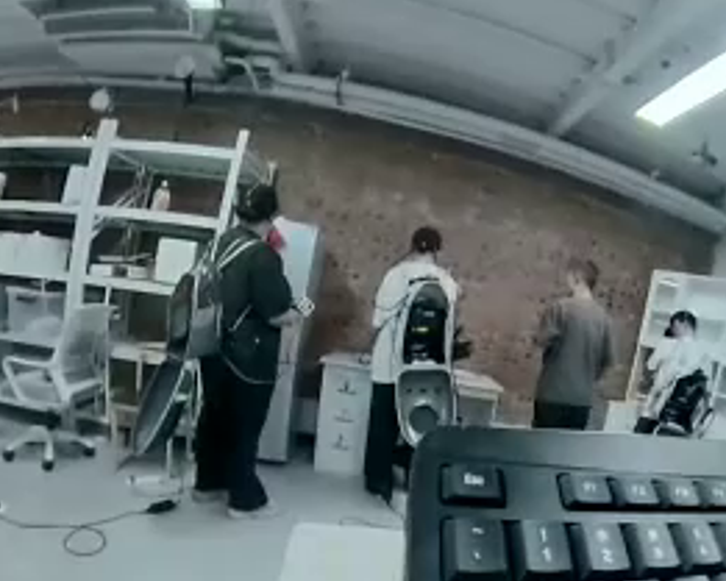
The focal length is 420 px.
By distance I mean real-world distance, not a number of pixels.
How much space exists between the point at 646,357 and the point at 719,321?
2.185ft

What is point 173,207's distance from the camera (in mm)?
3480

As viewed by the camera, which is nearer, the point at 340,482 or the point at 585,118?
the point at 340,482

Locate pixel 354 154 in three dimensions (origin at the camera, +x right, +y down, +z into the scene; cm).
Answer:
(-9.1, -103.5, 339.7)

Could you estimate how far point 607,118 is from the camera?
9.334 ft

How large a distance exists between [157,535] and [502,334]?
2.653 meters

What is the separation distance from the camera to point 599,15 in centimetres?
195.6

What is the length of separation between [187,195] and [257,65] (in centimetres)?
107.2

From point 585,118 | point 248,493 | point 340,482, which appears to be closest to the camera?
point 248,493

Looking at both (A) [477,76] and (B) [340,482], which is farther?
(A) [477,76]

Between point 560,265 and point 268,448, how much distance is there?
2611 millimetres

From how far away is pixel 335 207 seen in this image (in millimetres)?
3385

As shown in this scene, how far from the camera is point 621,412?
2607mm

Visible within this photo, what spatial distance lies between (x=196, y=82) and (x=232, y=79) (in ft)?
0.938

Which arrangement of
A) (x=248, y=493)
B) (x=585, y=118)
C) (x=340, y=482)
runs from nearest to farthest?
(x=248, y=493) < (x=340, y=482) < (x=585, y=118)

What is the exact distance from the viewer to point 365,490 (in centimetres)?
247.6

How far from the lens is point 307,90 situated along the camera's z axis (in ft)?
10.478

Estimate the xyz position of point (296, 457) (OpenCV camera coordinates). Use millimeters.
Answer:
(-518, 1138, 2946)

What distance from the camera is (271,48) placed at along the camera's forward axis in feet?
10.114

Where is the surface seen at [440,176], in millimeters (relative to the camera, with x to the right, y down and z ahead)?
(566, -901, 3350)

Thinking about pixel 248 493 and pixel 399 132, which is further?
pixel 399 132

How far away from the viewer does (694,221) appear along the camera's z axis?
3.034m

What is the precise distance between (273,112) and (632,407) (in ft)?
11.696
